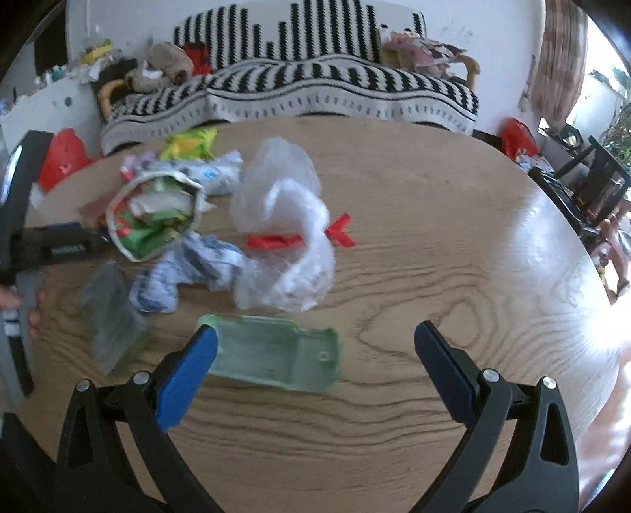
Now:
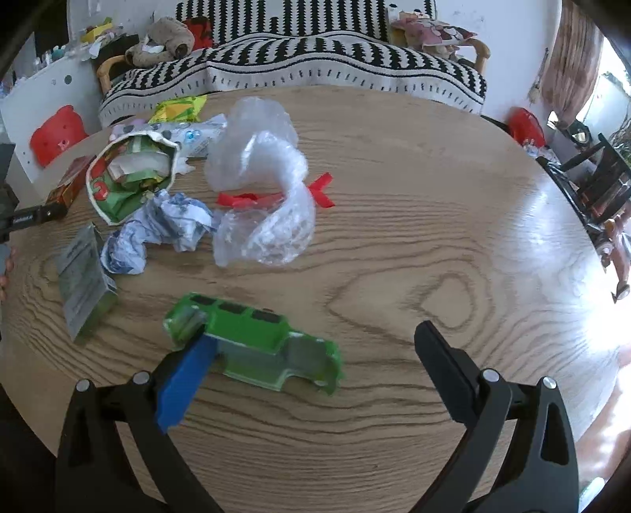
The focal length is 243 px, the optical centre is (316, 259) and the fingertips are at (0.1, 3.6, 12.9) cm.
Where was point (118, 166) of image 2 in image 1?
[140, 204]
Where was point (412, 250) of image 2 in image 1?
[425, 281]
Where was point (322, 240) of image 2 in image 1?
[347, 278]
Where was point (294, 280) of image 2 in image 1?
[327, 315]
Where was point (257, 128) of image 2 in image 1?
[281, 174]
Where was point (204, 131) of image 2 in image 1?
[221, 168]
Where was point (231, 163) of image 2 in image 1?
[256, 206]
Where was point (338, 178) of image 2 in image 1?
[354, 216]
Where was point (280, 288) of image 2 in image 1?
[315, 323]
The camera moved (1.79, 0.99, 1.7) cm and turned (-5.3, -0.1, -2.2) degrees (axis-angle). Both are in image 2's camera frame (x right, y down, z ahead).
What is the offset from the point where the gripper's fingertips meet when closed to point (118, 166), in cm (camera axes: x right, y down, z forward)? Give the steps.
In image 1: (140, 204)
Lens distortion: too large to triangulate
Depth by eye ≈ 13.9 cm
Right of the camera ≈ -16.4 cm
Down from the camera ≈ -7.7 cm
Offset = (right, down, depth) - fingertips = (-16.4, -7.7, 13.9) - (0.1, 3.6, 12.9) = (-16.5, -11.3, 1.0) cm
Between the fingers? no
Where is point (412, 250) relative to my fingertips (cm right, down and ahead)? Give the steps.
In image 1: (425, 281)
Lens distortion: too large to triangulate
Depth by eye ≈ 15.2 cm
Right of the camera ≈ 6.3 cm
Down from the camera ≈ -0.6 cm
Offset = (right, down, depth) - fingertips = (6.3, -0.6, 15.2) - (0.1, 3.6, 12.9) = (6.2, -4.2, 2.3) cm
Between the fingers? no
